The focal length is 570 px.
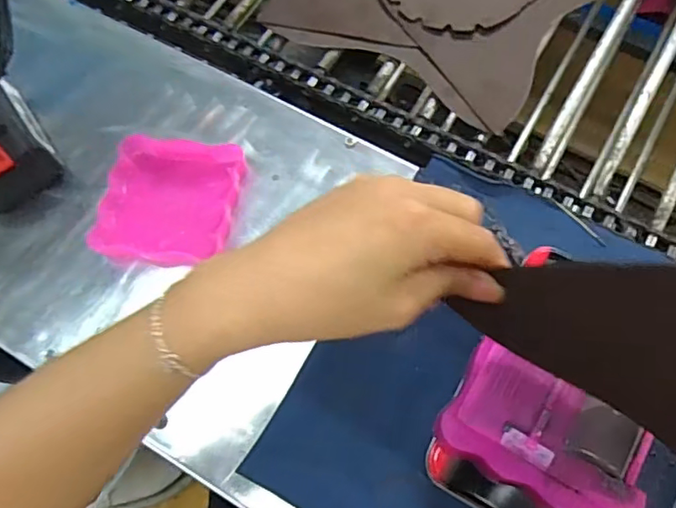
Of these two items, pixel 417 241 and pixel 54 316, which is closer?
pixel 417 241

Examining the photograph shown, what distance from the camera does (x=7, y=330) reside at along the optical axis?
0.480 metres

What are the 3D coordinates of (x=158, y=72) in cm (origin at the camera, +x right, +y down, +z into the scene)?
(-16.2, -16.8, 55.3)

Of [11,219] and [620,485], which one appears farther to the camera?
[11,219]

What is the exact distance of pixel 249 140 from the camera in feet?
1.715

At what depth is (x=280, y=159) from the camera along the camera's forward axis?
51.5 centimetres

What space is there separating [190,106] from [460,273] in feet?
1.201

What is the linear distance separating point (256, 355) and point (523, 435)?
1.864 feet

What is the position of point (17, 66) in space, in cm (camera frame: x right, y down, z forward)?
(-30.1, -17.9, 58.7)

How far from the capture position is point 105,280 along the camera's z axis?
49.2cm

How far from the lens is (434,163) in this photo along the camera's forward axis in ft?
1.593

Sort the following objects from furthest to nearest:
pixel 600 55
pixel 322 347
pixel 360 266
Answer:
pixel 600 55, pixel 322 347, pixel 360 266

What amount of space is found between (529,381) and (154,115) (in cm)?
41.0

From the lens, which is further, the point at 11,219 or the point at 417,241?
the point at 11,219

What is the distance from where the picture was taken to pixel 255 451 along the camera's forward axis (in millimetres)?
417

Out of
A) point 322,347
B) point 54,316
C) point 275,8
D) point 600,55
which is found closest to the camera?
point 322,347

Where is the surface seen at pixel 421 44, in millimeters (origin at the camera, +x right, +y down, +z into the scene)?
(84, -204, 550)

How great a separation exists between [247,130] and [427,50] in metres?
0.189

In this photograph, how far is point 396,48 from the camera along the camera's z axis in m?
0.561

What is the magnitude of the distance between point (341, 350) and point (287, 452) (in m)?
0.081

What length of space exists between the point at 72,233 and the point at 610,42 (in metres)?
0.526

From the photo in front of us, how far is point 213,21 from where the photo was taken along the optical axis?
23.50 inches

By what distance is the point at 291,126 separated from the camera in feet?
1.719
